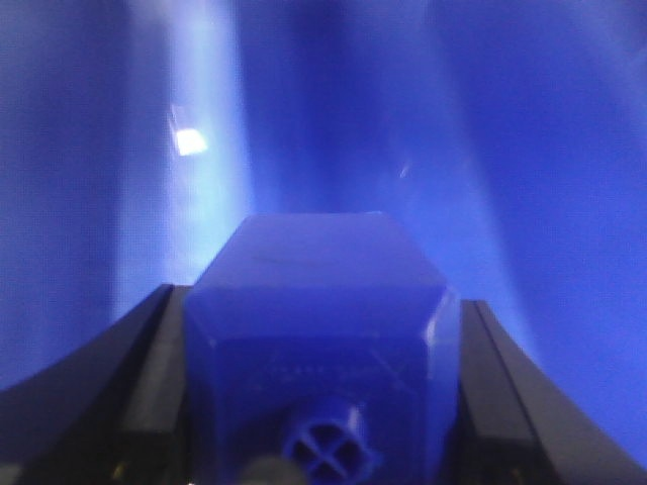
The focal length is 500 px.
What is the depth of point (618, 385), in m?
0.281
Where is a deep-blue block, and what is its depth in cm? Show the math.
Location: (321, 330)
Endpoints: (187, 349), (458, 349)
Apparent span = 458 - 187 = 271 px
True span ~ 4.1 cm
Depth = focal length * true span / apparent span = 500 * 4.1 / 271 = 7.6 cm
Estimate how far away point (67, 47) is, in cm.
36.1
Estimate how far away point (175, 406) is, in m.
0.074
